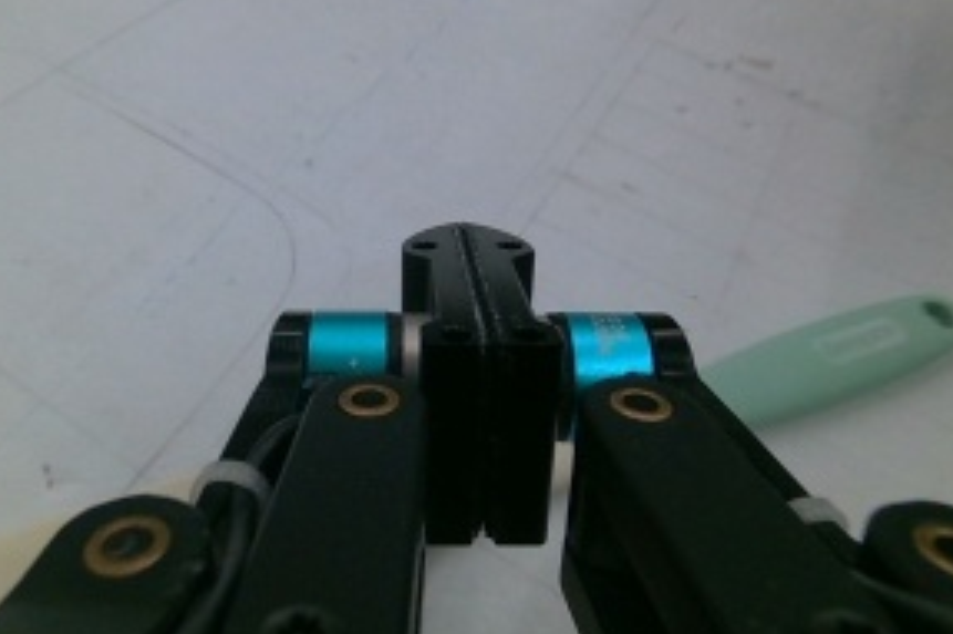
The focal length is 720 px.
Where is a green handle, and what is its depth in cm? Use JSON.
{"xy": [851, 346], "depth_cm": 16.6}
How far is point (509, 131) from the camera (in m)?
0.209
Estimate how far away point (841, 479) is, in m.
0.147
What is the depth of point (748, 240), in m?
0.190
